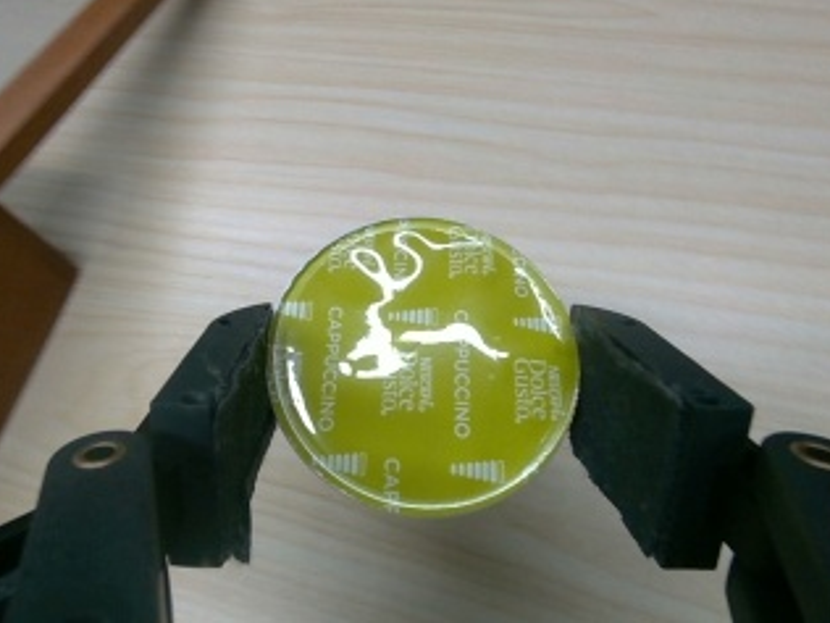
<question>How far from the camera would you say the lid is?</question>
<answer>The lid sits about 8.2 centimeters away.</answer>
<question>How wide does the hand have to open to take the lid?</question>
<answer>The lid: about 4.6 centimeters.</answer>
